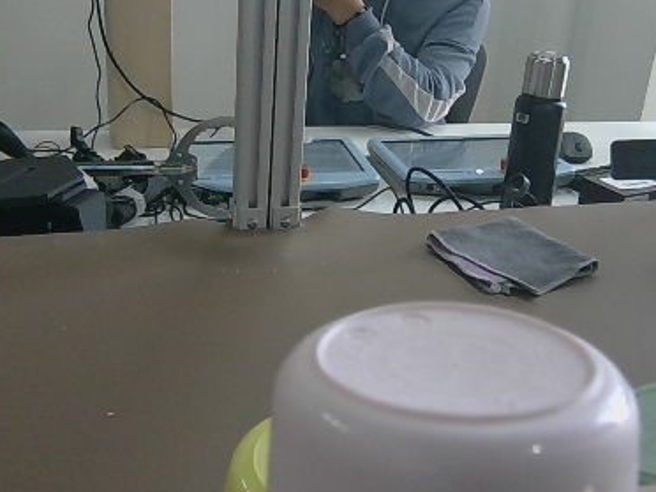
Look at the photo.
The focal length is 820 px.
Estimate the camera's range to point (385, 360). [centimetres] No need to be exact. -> 14 centimetres
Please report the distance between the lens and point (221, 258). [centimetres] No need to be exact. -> 75 centimetres
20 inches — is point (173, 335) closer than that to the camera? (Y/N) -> N
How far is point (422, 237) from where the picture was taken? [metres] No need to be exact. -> 0.83 metres
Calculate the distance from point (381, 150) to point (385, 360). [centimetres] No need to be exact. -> 122 centimetres
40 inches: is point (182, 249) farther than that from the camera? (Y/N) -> N
